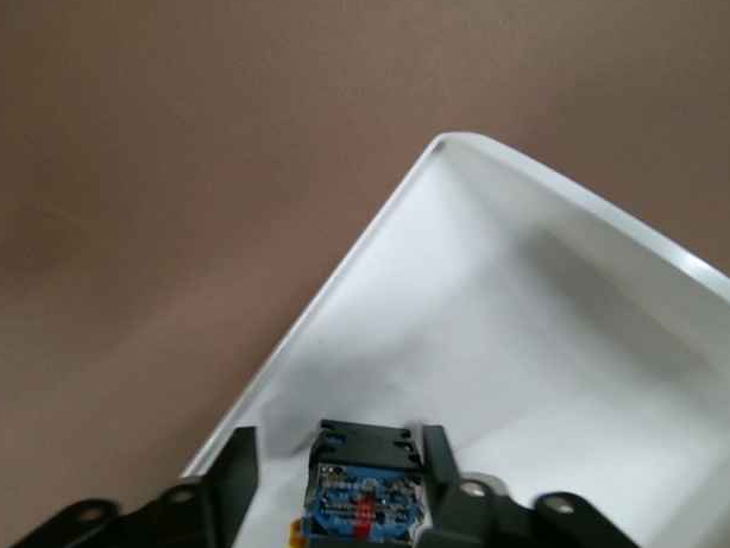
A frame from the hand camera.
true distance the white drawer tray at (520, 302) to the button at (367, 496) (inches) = 3.3
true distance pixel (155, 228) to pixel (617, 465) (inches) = 11.1
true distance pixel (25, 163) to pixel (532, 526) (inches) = 13.0
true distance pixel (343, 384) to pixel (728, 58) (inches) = 12.9
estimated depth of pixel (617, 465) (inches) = 7.1
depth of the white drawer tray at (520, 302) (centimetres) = 16.3
